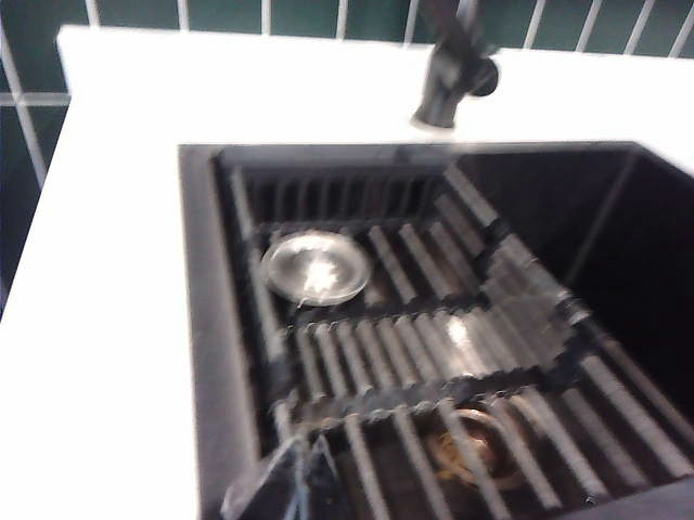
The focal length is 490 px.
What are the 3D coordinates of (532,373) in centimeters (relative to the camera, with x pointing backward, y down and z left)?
(-34.6, 7.9, -12.4)

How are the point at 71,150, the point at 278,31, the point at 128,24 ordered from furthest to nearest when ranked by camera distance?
1. the point at 278,31
2. the point at 128,24
3. the point at 71,150

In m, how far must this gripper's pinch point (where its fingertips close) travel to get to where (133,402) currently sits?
0.151

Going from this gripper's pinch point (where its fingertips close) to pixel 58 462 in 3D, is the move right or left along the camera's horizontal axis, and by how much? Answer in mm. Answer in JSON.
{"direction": "left", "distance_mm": 106}

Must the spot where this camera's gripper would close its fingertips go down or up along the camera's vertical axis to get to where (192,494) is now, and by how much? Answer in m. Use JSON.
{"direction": "down", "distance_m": 0.051}

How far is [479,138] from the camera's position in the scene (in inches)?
20.02

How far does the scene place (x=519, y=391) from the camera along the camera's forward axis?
33.8cm

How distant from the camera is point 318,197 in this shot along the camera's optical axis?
0.433 metres

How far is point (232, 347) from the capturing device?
9.59 inches

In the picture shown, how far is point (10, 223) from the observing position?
0.526m

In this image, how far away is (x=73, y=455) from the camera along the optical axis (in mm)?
194

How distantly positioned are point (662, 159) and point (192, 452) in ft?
1.741

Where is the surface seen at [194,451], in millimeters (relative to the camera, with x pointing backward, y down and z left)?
(-202, 78, 66)

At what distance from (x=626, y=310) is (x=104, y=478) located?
546mm

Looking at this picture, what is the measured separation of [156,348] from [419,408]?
163 millimetres

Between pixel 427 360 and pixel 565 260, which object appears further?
pixel 565 260

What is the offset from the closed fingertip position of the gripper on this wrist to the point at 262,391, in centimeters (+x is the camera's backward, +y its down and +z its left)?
(-15.5, 2.8, 3.8)

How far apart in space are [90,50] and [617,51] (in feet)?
1.982

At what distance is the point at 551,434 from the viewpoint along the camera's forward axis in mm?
314

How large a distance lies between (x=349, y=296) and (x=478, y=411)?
0.122 metres

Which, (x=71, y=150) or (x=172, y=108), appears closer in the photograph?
(x=71, y=150)

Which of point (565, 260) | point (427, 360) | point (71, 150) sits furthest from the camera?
point (565, 260)

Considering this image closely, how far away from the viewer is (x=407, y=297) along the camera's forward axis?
1.306ft

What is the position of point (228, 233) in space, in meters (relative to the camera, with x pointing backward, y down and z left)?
(-0.360, -0.020, 0.094)

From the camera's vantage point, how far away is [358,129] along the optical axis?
1.593 ft

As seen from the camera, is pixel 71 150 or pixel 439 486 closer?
pixel 439 486

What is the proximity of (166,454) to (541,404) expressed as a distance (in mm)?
240
